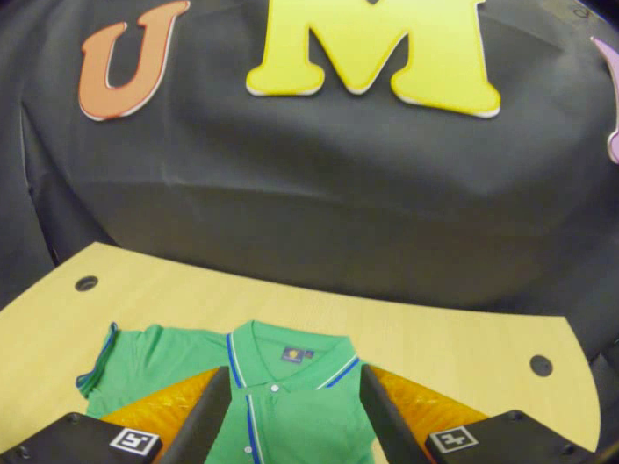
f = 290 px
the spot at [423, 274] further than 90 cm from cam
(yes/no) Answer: No
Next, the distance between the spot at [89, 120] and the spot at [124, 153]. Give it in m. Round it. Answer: About 0.15 m
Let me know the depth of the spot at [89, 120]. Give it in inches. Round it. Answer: About 16 in
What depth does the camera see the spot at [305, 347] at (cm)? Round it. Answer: About 36 cm
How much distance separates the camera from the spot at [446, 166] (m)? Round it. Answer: About 0.34 m
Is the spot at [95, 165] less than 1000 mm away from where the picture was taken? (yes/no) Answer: Yes
